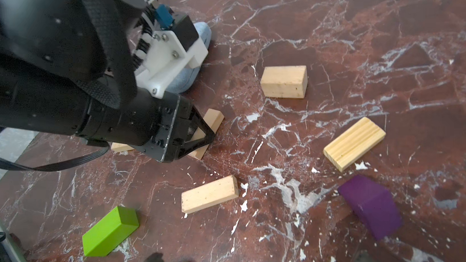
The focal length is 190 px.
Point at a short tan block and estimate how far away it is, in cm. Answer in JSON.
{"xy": [283, 83], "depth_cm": 26.1}
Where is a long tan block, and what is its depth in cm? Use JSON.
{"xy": [360, 137], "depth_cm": 21.3}
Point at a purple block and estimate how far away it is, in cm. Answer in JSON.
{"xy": [368, 198], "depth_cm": 17.4}
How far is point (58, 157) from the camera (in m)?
0.409
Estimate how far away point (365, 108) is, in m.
0.241
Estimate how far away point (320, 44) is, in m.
0.307
